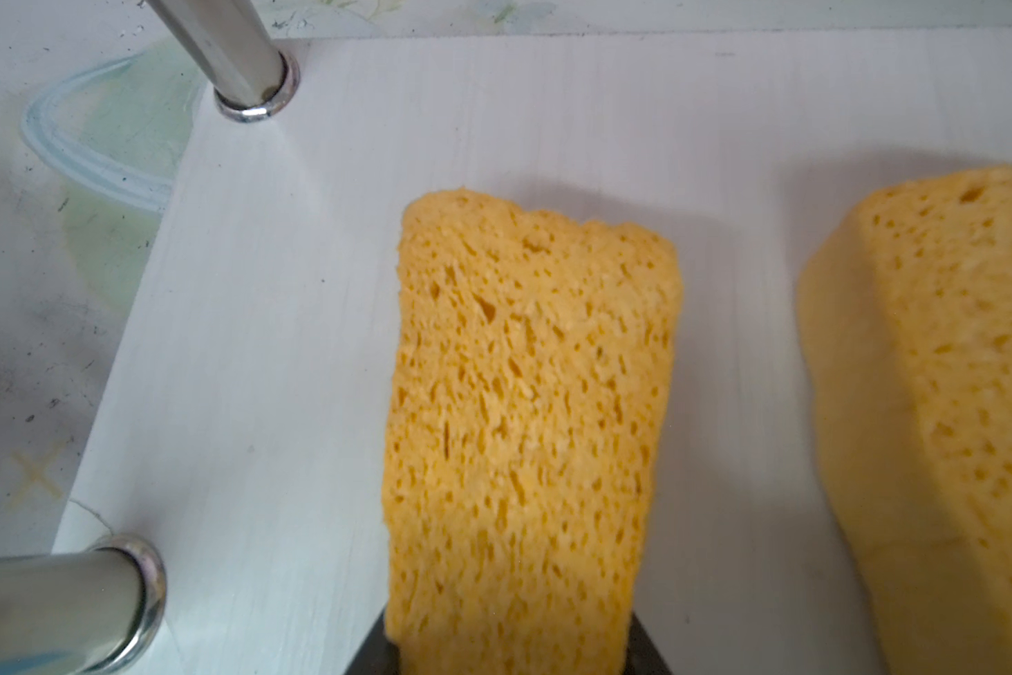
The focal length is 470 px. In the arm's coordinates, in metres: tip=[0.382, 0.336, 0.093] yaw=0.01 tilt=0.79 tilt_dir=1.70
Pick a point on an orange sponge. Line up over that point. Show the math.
Orange sponge: pixel (523, 420)
Where the gripper would land: (501, 622)
Gap right in the picture: about 0.007 m
Gap up in the picture: about 0.032 m
Picture right, in the arm's axes = (cos(yaw), sin(yaw)) = (cos(0.01), sin(0.01)) = (1.000, 0.010)
Picture up, in the arm's axes = (-sin(yaw), cos(yaw)) = (-0.010, 1.000)
Move = gap right * picture right + gap up * picture up = 0.007 * (1.000, 0.010) + 0.032 * (-0.010, 1.000) = (0.007, 0.032) m
New position = tip + move = (0.382, 0.336) + (0.007, 0.032) = (0.389, 0.368) m
Distance to move = sqrt(0.007^2 + 0.032^2) = 0.033 m
Lined up before moving (within 0.02 m)? 0.033 >= 0.02, so no
